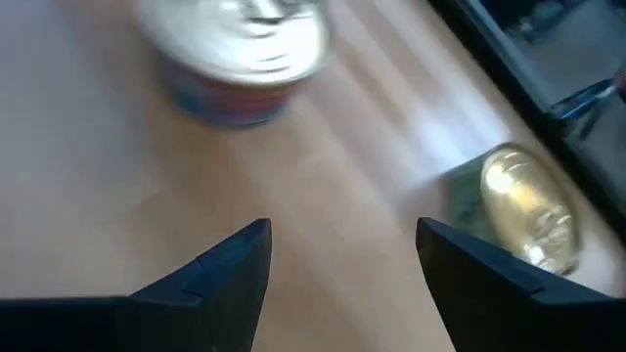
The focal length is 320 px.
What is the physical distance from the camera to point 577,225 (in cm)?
21.4

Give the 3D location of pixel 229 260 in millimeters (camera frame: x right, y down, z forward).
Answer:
(-21, 19, 73)

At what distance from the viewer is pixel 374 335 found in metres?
0.157

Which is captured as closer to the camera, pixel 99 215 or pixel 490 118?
pixel 99 215

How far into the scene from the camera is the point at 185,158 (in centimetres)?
15.1

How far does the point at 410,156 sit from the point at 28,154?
199 millimetres

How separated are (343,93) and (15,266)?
182 mm

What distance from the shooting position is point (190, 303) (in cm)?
5.4

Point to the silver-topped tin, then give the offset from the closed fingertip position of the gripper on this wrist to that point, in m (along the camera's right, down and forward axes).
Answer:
[240,49], offset (-0.045, -0.073, 0.026)

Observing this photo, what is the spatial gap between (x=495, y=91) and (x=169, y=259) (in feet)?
0.991

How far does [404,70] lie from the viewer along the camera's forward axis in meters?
0.249

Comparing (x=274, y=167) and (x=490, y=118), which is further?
(x=490, y=118)

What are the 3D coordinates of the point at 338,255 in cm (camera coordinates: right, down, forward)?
(1.0, 4.1, 16.6)

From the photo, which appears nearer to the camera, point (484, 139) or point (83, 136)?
point (83, 136)

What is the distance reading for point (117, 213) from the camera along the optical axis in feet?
0.429

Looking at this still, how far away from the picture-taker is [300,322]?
14.5 cm

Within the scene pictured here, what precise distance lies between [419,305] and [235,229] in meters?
0.108

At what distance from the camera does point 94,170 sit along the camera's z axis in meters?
0.133
